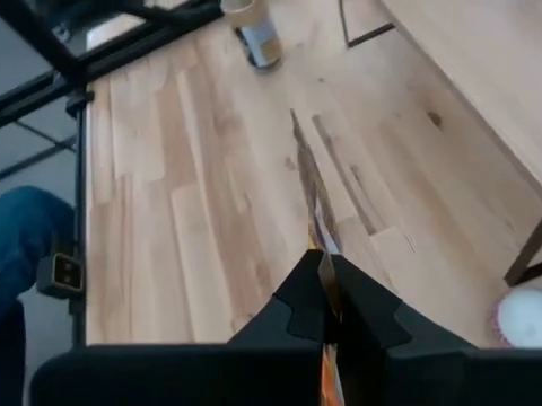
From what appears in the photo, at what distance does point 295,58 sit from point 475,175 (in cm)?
33.0

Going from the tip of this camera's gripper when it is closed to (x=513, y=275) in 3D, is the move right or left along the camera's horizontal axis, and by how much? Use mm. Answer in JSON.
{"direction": "right", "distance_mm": 197}

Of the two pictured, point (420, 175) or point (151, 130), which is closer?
point (420, 175)

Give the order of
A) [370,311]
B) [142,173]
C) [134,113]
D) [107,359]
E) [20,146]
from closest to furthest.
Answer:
[107,359] → [370,311] → [142,173] → [134,113] → [20,146]

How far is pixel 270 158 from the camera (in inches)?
19.47

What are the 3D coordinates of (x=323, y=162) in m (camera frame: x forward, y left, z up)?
(0.464, -0.067, 0.051)

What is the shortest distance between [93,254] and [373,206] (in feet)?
1.257

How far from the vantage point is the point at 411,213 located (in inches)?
15.43

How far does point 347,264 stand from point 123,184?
530mm

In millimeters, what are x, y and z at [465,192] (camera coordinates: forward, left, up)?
(382, -210, 12)

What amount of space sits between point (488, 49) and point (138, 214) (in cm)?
45.7

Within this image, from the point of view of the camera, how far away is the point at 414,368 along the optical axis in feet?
0.156

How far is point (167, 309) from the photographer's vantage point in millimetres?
438

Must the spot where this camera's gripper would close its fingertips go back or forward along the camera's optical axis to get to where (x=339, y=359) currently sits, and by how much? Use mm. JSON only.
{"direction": "back", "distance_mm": 21}

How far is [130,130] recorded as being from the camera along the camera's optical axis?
623 mm

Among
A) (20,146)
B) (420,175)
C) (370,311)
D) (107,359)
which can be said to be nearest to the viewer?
(107,359)

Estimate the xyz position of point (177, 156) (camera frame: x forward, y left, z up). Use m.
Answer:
(0.556, 0.138, 0.070)

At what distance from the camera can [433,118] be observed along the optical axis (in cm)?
43.9

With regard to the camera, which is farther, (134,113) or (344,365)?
(134,113)

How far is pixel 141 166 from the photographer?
57.1cm

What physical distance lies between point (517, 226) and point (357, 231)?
15.9 centimetres

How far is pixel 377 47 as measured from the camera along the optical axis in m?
0.527

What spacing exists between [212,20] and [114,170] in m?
0.342

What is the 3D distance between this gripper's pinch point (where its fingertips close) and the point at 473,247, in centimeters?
30.9

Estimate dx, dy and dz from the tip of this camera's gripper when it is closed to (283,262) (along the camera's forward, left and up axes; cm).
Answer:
(30.8, 0.1, -4.8)

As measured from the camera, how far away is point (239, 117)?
550 millimetres
